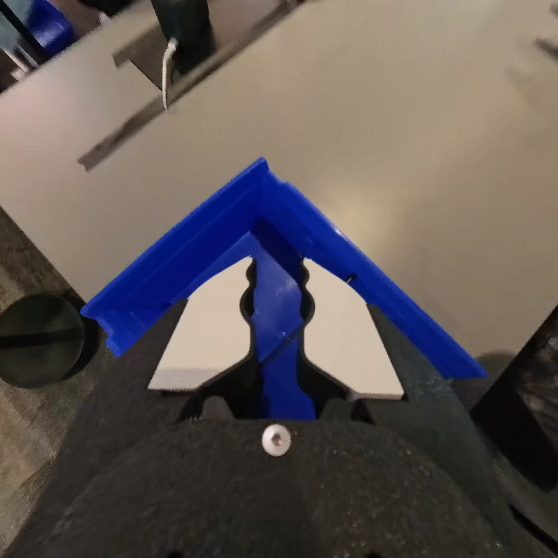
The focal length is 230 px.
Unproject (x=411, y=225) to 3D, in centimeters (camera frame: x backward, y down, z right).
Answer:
(-32.6, -7.4, 18.4)

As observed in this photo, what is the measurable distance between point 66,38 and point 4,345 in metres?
1.481

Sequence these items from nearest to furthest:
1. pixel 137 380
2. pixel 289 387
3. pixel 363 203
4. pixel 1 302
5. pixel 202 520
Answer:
1. pixel 202 520
2. pixel 137 380
3. pixel 289 387
4. pixel 363 203
5. pixel 1 302

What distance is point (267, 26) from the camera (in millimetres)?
369

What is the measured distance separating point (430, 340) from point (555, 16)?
603mm

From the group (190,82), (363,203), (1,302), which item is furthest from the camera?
(1,302)

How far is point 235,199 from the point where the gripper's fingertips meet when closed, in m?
0.128

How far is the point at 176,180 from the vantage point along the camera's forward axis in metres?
0.327

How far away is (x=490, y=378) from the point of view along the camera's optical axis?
0.298m

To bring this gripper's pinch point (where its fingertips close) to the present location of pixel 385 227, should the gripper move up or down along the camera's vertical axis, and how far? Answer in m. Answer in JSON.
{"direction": "up", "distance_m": 0.061}

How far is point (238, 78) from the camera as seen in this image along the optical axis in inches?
13.92

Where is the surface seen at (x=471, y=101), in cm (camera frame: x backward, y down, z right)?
(-35.8, -27.1, 29.4)

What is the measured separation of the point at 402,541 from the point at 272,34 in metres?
0.538

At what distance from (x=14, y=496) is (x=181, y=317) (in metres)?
1.535

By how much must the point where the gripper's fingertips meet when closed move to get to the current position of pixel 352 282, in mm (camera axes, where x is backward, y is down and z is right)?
(-111, 14, 81)

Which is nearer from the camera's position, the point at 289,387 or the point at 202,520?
the point at 202,520

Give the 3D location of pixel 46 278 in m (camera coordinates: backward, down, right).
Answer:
(-1.031, -0.002, -1.022)

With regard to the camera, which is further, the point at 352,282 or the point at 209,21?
the point at 209,21

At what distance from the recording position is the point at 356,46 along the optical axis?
367 millimetres

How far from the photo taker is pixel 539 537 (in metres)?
0.590

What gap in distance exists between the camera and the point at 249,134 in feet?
1.116

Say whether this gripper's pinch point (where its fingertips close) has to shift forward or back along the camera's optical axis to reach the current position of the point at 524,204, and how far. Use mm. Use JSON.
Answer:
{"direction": "forward", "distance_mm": 191}

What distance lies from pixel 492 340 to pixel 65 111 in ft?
2.196

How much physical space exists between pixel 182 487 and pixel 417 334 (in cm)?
24.5

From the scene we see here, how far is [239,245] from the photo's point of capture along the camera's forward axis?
1.027ft

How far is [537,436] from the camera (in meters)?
0.336

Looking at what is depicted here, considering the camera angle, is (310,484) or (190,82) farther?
(190,82)
